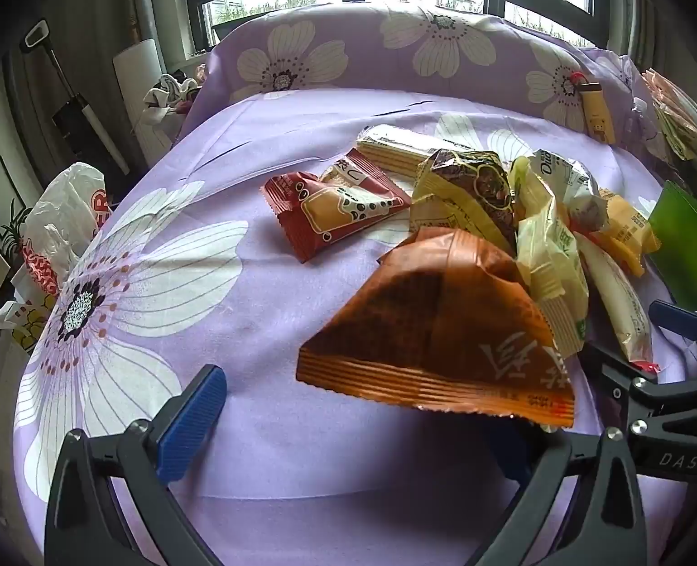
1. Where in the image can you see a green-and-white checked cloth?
No green-and-white checked cloth in view, so I can't say.
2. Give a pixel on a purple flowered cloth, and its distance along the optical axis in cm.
(x=164, y=273), 13.7 centimeters
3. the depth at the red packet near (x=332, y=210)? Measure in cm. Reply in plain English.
It's roughly 14.7 centimeters from the lens.
